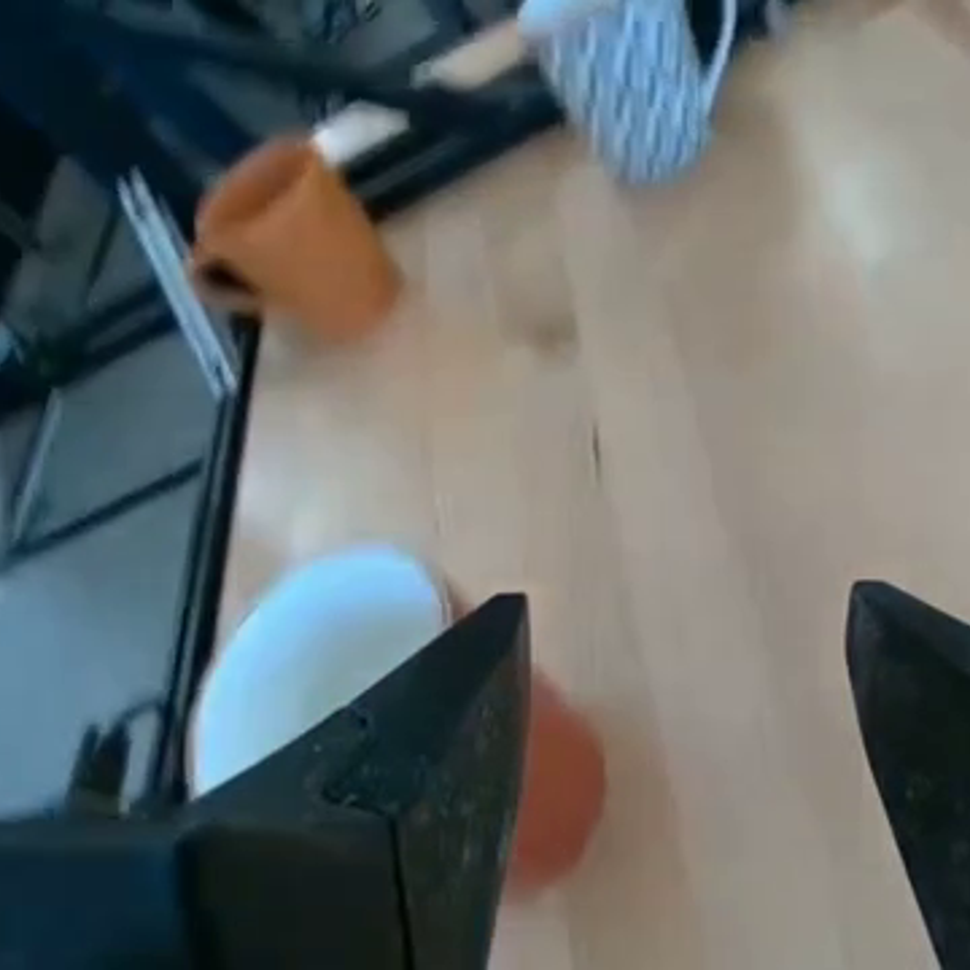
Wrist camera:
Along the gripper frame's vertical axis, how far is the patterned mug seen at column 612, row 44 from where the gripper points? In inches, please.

Up 4.4 inches

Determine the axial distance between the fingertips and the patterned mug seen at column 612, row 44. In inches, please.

Approximately 16.1 inches

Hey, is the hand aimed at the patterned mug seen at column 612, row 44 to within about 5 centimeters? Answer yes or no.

No

